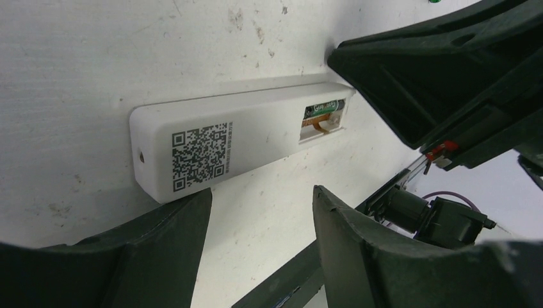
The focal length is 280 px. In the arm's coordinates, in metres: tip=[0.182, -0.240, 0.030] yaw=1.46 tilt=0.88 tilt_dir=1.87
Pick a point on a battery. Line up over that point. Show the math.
Battery: pixel (324, 108)
Going straight down, the gripper lands at: (231, 171)
Gap right in the image ≈ 0.060 m
Gap up in the image ≈ 0.027 m
Image right, in the arm's axes = (cos(yaw), sin(yaw)) = (cos(1.46), sin(1.46)) = (0.111, 0.994)
Image up, in the arm's axes = (-sin(yaw), cos(yaw)) = (-0.994, 0.111)
Move = gap right · image right + gap up · image up = 0.060 · (0.111, 0.994) + 0.027 · (-0.994, 0.111) = (-0.020, 0.063) m
Goal = tip + move = (0.182, -0.240) + (-0.020, 0.063) = (0.162, -0.177) m
Distance to move = √((-0.020)² + 0.063²) = 0.066 m
Lined up to begin with (within 0.02 m)? 0.066 ≥ 0.02, so no
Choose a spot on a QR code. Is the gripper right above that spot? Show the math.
QR code: pixel (201, 149)
Going straight down, the gripper lands at: (231, 171)
Gap right in the image ≈ -0.031 m
Gap up in the image ≈ 0.038 m
Image right, in the arm's axes = (cos(yaw), sin(yaw)) = (cos(1.46), sin(1.46)) = (0.111, 0.994)
Image up, in the arm's axes = (-sin(yaw), cos(yaw)) = (-0.994, 0.111)
Move = gap right · image right + gap up · image up = -0.031 · (0.111, 0.994) + 0.038 · (-0.994, 0.111) = (-0.041, -0.027) m
Goal = tip + move = (0.182, -0.240) + (-0.041, -0.027) = (0.141, -0.267) m
Distance to move = √((-0.041)² + (-0.027)²) = 0.049 m
Lined up (within 0.02 m)? 0.049 ≥ 0.02, so no
